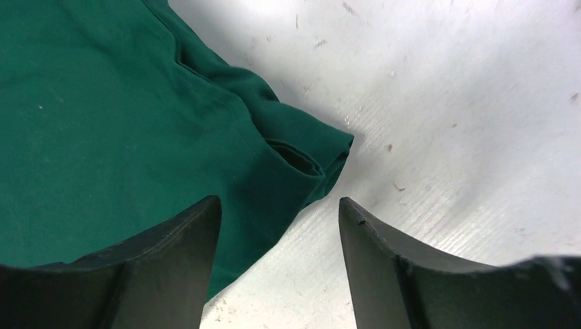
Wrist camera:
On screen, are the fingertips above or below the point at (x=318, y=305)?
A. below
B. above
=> B
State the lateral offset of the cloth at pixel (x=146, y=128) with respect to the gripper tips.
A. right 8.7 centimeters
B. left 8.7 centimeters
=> B
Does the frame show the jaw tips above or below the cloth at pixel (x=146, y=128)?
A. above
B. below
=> B
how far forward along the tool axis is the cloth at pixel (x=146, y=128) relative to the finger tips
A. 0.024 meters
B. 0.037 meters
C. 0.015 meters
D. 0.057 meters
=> D
